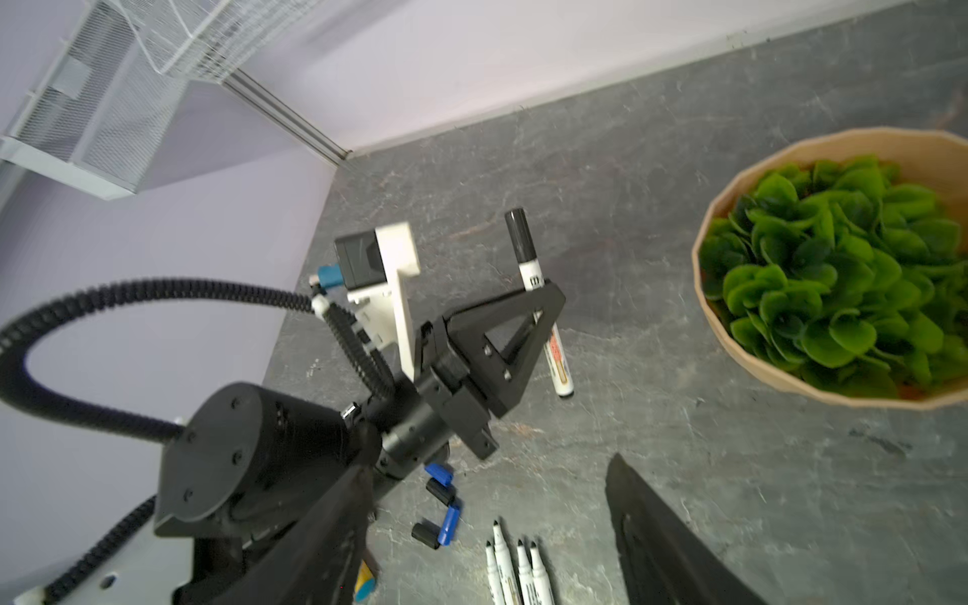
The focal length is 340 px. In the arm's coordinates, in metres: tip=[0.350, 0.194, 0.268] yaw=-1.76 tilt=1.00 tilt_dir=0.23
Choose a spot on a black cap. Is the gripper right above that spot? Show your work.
Black cap: pixel (522, 242)
Where the gripper would land: (644, 460)
Offset right in the image: about -0.026 m
Offset up in the image: about 0.126 m
Image right, in the arm's axes = (cos(yaw), sin(yaw)) = (cos(-1.76), sin(-1.76)) = (-0.188, -0.982)
Image up, in the arm's axes = (-sin(yaw), cos(yaw)) = (0.982, -0.188)
Move = offset right * image right + offset up * image up = -0.026 * (-0.188, -0.982) + 0.126 * (0.982, -0.188) = (0.129, 0.002) m
New position = tip + move = (0.350, 0.194) + (0.129, 0.002) = (0.479, 0.196) m
Length of the move = sqrt(0.129^2 + 0.002^2) = 0.129 m
Lined up (within 0.02 m)? 0.129 >= 0.02, so no
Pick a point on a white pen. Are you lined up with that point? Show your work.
White pen: pixel (502, 555)
Where the gripper would land: (644, 460)
Offset right in the image: about -0.140 m
Offset up in the image: about -0.079 m
Image right, in the arm's axes = (cos(yaw), sin(yaw)) = (cos(-1.76), sin(-1.76)) = (-0.188, -0.982)
Image up, in the arm's axes = (-sin(yaw), cos(yaw)) = (0.982, -0.188)
Move = offset right * image right + offset up * image up = -0.140 * (-0.188, -0.982) + (-0.079) * (0.982, -0.188) = (-0.051, 0.152) m
New position = tip + move = (0.350, 0.194) + (-0.051, 0.152) = (0.299, 0.346) m
Length of the move = sqrt((-0.051)^2 + 0.152^2) = 0.160 m
Lined up (within 0.02 m)? 0.160 >= 0.02, so no
